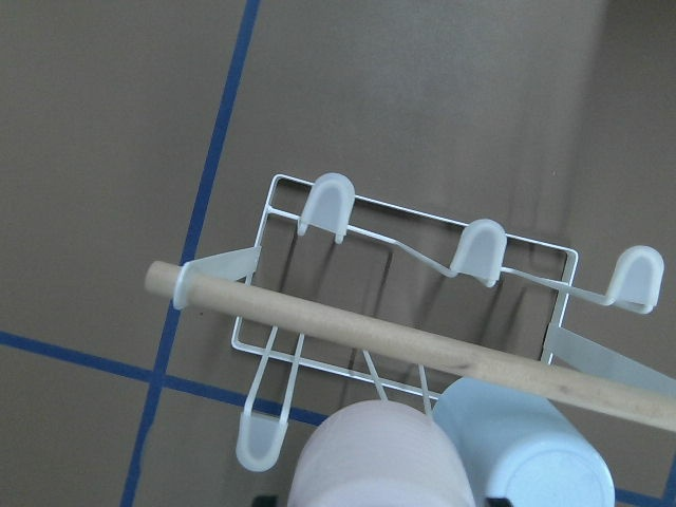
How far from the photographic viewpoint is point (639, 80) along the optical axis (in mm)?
358

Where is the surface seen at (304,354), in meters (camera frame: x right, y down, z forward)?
(-0.026, 0.077, 0.368)

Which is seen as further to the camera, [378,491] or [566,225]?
[566,225]

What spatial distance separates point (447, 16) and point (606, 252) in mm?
211

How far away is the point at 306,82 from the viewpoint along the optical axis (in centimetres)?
36.3

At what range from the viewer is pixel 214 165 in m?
0.366

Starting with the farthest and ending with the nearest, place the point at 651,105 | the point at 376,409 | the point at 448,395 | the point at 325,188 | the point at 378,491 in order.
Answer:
the point at 651,105 > the point at 448,395 > the point at 325,188 > the point at 376,409 > the point at 378,491

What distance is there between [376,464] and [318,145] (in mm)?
264

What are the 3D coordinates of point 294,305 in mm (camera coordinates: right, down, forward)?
(-18, 22, 196)

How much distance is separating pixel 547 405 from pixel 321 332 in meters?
0.130

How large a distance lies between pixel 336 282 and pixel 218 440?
15.2 cm

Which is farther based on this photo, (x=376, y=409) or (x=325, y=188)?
(x=325, y=188)

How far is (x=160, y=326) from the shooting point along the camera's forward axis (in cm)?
37.1

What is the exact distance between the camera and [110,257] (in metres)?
0.370

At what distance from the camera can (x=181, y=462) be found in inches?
14.73

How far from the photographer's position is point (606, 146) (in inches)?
14.18

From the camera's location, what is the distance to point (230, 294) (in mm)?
196

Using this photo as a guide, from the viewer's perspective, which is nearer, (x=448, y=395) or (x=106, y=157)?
(x=448, y=395)

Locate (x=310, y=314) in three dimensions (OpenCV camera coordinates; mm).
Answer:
(-12, 25, 195)

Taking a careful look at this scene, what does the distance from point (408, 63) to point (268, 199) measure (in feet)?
0.471

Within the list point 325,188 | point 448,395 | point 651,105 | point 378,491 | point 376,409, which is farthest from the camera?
point 651,105

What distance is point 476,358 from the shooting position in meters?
0.191

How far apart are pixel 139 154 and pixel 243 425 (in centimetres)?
23.8
